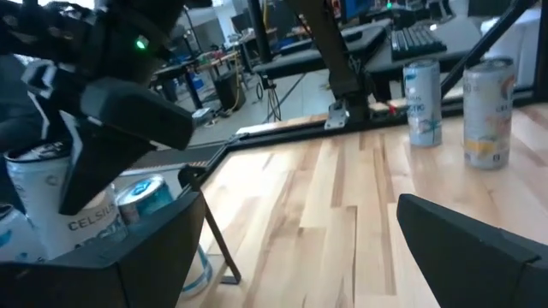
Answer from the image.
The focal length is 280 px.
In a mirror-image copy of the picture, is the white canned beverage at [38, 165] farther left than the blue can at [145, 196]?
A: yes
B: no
B: no
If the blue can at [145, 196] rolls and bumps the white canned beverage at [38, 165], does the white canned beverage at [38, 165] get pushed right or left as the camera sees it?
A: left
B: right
A: left
